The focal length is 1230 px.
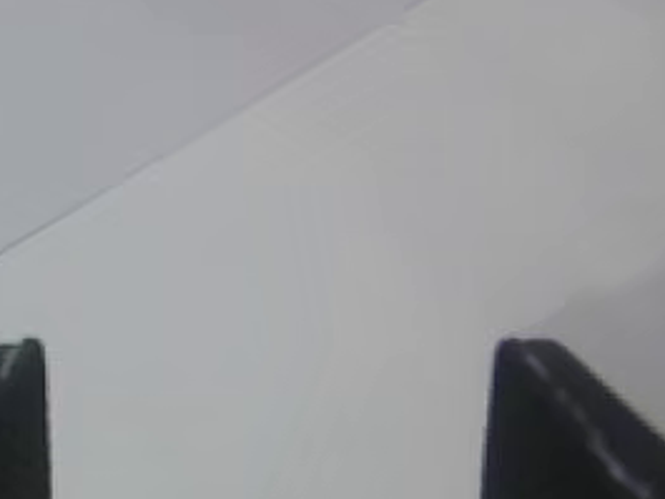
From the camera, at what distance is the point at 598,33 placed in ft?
2.447

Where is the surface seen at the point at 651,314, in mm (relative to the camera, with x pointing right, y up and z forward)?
(158, -31, 638)

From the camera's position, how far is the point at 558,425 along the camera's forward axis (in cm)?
10.1

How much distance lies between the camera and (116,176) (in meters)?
0.756

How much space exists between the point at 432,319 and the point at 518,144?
0.122 meters

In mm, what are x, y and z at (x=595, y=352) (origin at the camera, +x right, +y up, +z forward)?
(129, -49, 633)

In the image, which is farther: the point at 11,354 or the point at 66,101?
the point at 66,101

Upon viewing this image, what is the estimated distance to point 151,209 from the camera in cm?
75.2

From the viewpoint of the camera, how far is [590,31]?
749 millimetres

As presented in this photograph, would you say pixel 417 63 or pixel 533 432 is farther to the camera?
pixel 417 63

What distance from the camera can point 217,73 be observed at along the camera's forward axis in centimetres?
74.0

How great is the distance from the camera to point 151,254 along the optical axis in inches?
28.84

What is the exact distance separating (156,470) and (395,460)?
0.409 ft

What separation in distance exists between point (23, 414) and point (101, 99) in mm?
616

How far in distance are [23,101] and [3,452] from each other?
1.977ft

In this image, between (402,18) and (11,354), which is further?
(402,18)

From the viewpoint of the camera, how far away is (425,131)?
2.415 feet

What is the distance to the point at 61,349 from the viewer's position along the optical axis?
708 mm

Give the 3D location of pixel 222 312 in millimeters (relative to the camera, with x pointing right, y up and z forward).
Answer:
(-62, -35, 697)

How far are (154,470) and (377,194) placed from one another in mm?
199

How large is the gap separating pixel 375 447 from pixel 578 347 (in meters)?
0.113
